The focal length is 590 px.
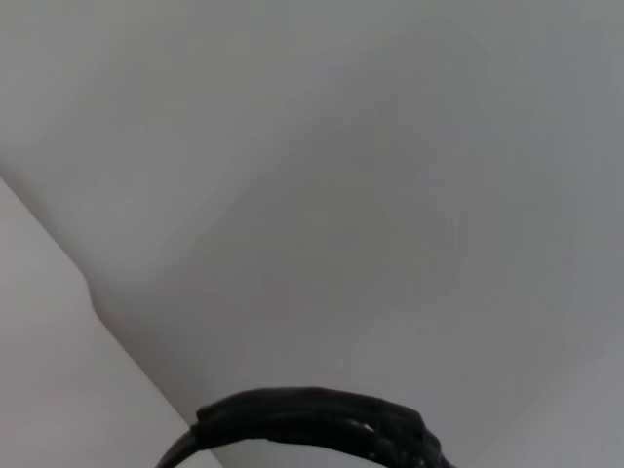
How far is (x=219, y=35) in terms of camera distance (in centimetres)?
50.5

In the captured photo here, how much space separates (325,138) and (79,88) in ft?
0.806

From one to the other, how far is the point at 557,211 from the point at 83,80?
0.424m

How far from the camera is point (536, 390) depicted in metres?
0.416

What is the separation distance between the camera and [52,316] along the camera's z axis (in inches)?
17.63

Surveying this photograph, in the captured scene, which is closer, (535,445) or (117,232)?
(535,445)

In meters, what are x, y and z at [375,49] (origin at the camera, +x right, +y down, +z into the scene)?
(0.044, -0.145, 0.461)

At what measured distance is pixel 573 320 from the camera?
1.343 ft

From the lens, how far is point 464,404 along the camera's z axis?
0.431m

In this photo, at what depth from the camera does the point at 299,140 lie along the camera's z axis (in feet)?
1.569

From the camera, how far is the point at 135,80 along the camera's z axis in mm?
531

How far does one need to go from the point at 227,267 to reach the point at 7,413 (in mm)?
198

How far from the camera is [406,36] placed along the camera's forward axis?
453mm

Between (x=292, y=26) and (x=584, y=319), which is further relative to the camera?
(x=292, y=26)

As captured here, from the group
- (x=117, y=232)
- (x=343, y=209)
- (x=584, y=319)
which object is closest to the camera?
(x=584, y=319)

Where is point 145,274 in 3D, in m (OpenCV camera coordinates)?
(-0.151, 0.034, 0.518)

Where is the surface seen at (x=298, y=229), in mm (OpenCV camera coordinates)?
(-16, -5, 476)

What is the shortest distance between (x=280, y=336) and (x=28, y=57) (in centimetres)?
36.5

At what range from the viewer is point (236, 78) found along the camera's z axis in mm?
498

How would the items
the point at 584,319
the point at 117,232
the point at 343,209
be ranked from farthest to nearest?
1. the point at 117,232
2. the point at 343,209
3. the point at 584,319

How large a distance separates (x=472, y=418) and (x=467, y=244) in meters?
0.126

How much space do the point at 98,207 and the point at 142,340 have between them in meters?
0.128
